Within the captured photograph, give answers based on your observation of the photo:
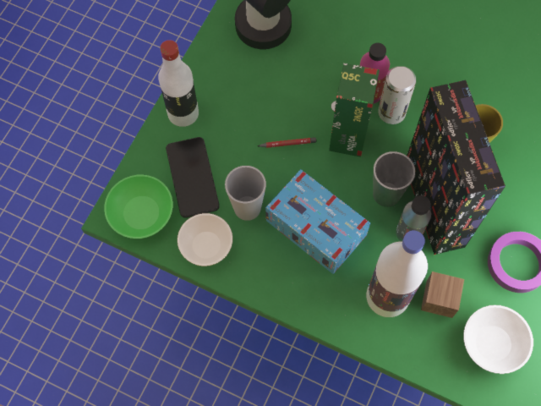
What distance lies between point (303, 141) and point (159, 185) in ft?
0.929

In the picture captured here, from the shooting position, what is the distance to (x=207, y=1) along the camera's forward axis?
2.479 meters

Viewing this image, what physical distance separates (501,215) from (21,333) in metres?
1.242

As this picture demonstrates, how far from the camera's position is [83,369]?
2081mm

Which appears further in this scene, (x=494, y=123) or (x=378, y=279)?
(x=494, y=123)

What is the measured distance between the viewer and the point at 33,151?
2.301m

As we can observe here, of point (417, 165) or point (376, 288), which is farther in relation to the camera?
point (417, 165)

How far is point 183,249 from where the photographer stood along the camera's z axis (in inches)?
58.56

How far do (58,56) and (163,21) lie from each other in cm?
31.9

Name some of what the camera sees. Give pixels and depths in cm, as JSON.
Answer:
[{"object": "box", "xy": [317, 221], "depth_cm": 145.7}]

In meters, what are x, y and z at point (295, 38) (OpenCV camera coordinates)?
(0.050, -0.329, 1.672)

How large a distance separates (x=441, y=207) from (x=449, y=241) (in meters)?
0.086

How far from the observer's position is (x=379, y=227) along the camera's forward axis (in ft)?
4.997

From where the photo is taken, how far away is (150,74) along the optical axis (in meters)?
2.388

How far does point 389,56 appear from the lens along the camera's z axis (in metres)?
1.656

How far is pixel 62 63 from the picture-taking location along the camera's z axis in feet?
7.888

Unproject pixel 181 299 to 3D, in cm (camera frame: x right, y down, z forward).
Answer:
(-22.9, 24.8, 214.5)

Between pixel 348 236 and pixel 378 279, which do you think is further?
pixel 348 236
